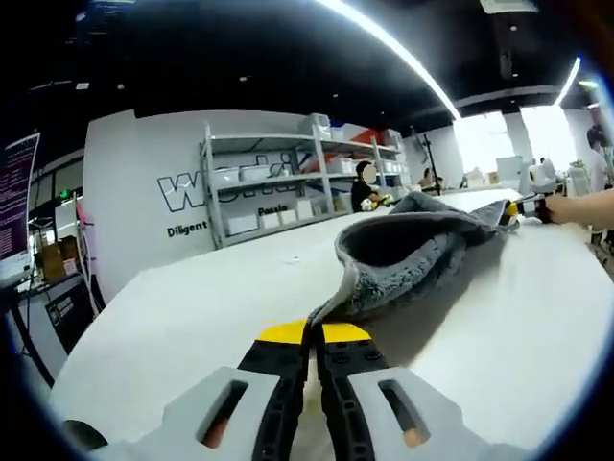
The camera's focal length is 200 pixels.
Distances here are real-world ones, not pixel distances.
The vector from point (381,180) to point (265,224) has a length of 2.4m.
The vector from point (213,139) to point (452,84) has a length of 4.6m.
The vector from point (400,144) to point (200,148) has a length of 4.7m.
